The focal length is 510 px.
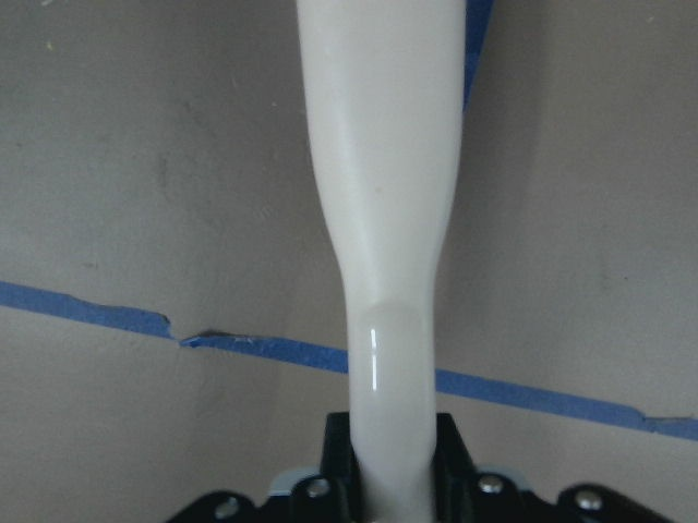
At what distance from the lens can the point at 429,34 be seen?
12.5 centimetres

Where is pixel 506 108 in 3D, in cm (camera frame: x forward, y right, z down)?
(16.9, 5.2, -5.2)

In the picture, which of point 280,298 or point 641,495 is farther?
point 641,495

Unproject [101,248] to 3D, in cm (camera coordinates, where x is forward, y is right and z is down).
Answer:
(18.5, -9.1, -0.5)

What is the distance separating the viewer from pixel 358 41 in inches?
4.85

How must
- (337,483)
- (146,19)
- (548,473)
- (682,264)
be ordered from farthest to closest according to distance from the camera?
(548,473), (682,264), (146,19), (337,483)

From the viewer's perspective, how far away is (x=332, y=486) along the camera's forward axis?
0.375ft

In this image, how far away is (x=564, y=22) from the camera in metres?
0.161

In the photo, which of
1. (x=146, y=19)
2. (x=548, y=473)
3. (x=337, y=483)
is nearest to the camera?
(x=337, y=483)

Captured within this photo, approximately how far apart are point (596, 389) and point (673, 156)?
0.092 meters

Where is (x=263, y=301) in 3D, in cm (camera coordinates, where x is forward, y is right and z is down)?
(19.1, -3.3, 1.4)

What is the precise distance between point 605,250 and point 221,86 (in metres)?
0.147

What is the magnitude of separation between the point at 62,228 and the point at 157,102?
0.192ft

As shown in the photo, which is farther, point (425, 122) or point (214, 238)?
point (214, 238)

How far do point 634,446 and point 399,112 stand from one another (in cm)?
17.5

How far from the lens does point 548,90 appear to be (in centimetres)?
16.8

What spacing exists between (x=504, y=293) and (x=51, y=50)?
0.581ft

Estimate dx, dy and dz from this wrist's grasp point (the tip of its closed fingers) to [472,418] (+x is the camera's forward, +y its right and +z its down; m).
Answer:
(0.044, 0.037, 0.005)

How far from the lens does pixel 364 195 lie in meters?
0.128

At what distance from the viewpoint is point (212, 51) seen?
165 millimetres

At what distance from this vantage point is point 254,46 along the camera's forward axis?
0.165 meters

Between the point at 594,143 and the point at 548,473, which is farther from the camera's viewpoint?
the point at 548,473

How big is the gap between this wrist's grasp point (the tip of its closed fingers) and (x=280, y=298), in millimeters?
66

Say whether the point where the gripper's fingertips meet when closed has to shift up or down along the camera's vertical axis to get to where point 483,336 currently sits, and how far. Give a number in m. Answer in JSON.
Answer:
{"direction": "up", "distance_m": 0.030}

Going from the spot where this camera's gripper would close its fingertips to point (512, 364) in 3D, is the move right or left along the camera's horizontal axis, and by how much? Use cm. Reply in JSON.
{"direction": "right", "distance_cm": 5.1}

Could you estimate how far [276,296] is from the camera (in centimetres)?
19.0

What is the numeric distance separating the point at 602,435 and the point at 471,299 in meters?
0.083
